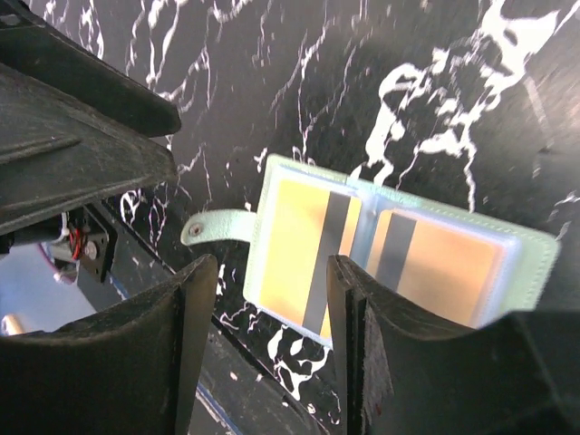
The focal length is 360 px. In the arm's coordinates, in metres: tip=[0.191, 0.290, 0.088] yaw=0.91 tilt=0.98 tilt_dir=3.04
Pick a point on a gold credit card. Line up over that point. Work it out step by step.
Gold credit card: at (314, 221)
Where the gripper would land: (340, 242)
Gap right in the picture ≈ -0.016 m
Gap up in the picture ≈ 0.011 m
Picture right, in the arm's axes = (cos(yaw), sin(yaw)) = (cos(0.91), sin(0.91)) = (0.614, 0.790)
Picture up, in the arm's axes = (-sin(yaw), cos(yaw)) = (-0.790, 0.614)
Move = gap right · picture right + gap up · picture up = -0.016 · (0.614, 0.790) + 0.011 · (-0.790, 0.614) = (-0.019, -0.006) m
New position = tip + move = (0.191, 0.290) + (-0.019, -0.006) = (0.172, 0.284) m
Length of the move = √((-0.019)² + (-0.006)²) = 0.01992 m
Lined up to begin with (within 0.02 m)? 0.01992 < 0.02, so yes
